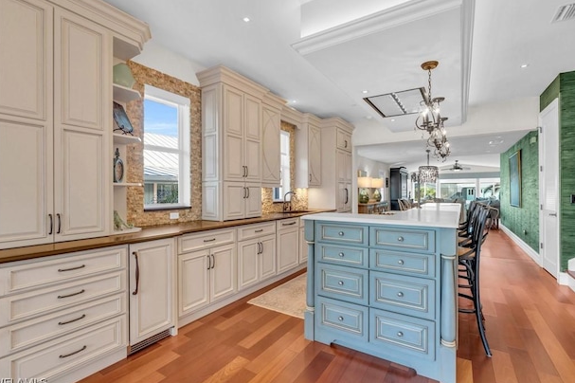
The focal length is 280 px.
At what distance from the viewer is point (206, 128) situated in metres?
3.57

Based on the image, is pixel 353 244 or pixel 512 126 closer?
pixel 353 244

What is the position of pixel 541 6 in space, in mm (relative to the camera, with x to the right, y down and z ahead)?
(2236, -1632, 2484)

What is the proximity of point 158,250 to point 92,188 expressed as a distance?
0.71 m

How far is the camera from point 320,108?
5464 millimetres

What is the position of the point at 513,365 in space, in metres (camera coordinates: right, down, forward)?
(1.69, 1.30, 2.09)

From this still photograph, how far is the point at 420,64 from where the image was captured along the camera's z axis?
9.66ft

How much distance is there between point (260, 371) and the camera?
2033 mm

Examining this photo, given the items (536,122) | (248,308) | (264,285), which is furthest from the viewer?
(536,122)

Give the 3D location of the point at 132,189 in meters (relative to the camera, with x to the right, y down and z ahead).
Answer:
(-1.61, -0.02, 2.87)

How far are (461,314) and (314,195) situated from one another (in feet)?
11.2

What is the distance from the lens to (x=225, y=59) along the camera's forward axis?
3.41 m

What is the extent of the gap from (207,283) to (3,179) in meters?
1.84

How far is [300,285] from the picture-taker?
12.8 ft

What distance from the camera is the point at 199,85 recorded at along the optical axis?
360 centimetres

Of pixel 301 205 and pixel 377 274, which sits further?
pixel 301 205

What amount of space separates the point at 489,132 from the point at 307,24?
452 cm

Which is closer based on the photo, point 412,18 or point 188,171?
point 412,18

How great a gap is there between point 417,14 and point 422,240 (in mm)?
1705

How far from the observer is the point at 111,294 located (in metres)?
2.04

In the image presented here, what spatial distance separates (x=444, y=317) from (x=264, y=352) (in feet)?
4.54

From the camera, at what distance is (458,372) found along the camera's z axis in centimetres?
202

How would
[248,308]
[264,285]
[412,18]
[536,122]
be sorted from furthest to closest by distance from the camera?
[536,122]
[264,285]
[248,308]
[412,18]
